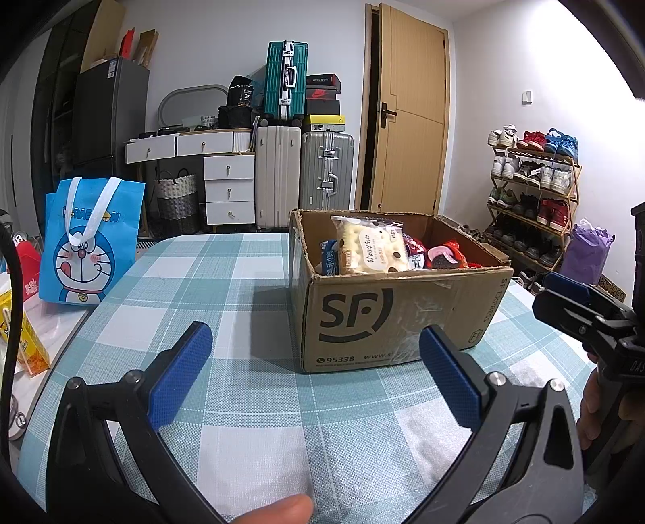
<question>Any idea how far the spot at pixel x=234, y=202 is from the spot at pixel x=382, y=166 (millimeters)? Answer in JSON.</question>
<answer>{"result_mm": 1581}</answer>
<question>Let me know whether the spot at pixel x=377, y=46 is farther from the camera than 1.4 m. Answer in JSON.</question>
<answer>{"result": true}</answer>
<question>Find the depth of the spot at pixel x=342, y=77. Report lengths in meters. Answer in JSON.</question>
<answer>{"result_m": 2.060}</answer>
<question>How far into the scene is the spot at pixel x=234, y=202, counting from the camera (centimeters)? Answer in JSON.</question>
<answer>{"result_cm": 198.8}</answer>
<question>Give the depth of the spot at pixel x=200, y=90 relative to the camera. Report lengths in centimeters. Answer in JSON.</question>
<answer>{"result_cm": 177.9}</answer>
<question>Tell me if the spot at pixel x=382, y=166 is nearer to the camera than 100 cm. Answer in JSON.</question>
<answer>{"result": false}</answer>
